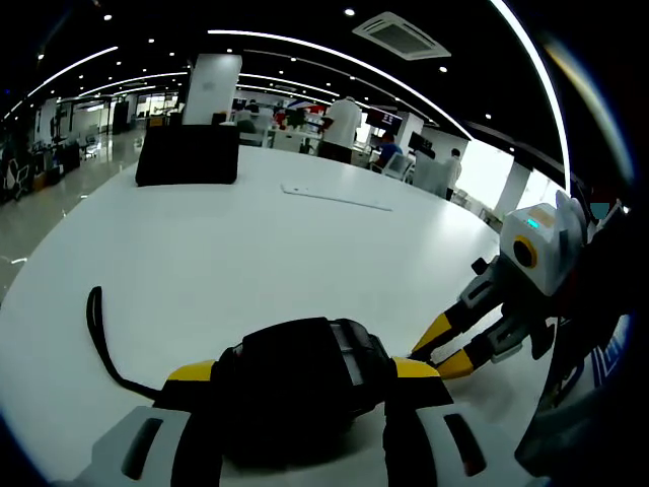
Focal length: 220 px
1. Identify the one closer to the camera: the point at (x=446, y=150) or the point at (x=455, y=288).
The point at (x=455, y=288) is closer.
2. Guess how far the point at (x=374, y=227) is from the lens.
It's roughly 40.7cm from the lens.
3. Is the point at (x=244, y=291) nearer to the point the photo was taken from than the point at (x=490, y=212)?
yes
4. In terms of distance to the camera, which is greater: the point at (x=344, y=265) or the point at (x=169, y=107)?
I think the point at (x=169, y=107).
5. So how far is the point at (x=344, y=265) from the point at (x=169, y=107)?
Straight line: 642.0cm.
